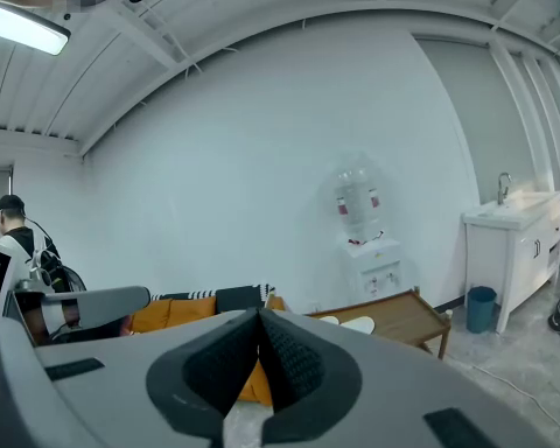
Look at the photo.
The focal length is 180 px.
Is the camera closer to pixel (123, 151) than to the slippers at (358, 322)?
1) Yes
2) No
2
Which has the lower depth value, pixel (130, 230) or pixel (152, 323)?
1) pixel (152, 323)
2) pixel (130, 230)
1
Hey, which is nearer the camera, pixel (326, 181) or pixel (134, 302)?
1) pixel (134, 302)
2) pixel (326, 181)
1
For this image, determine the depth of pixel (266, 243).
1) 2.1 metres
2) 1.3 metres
2
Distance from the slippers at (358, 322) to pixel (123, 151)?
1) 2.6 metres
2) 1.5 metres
1
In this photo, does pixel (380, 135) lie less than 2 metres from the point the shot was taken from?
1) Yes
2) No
1
